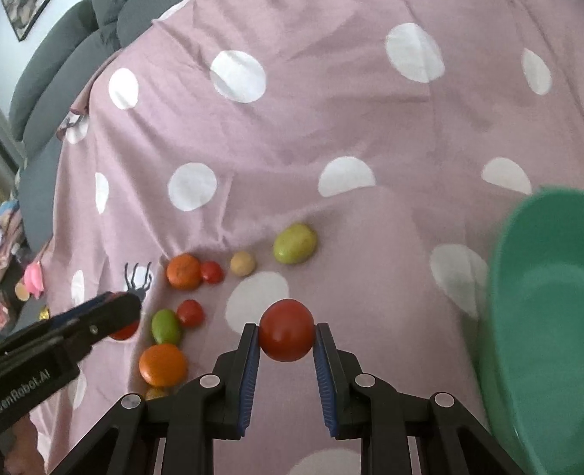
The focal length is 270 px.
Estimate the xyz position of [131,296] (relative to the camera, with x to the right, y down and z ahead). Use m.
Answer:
(-0.096, 0.033, 0.134)

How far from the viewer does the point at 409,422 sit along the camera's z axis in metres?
0.06

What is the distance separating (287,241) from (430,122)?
21.5cm

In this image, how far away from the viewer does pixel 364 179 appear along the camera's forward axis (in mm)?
303

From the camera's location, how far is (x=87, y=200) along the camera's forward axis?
36.6 cm

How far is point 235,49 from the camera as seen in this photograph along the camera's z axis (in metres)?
0.24

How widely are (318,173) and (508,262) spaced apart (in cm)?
23.7

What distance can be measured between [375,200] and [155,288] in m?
0.26

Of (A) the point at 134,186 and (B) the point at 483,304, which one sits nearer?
(B) the point at 483,304

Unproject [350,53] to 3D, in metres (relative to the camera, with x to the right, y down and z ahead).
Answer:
(0.061, -0.196, 0.226)

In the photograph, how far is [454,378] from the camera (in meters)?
0.11

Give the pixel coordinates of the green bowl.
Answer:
[559,333]

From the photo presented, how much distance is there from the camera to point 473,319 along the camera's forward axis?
14.0 cm

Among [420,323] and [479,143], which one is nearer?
[420,323]

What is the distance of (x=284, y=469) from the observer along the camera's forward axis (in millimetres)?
128

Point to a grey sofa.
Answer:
(72, 40)

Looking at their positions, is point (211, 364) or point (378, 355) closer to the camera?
point (378, 355)

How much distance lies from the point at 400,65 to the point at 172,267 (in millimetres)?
339

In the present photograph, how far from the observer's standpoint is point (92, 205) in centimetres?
36.0
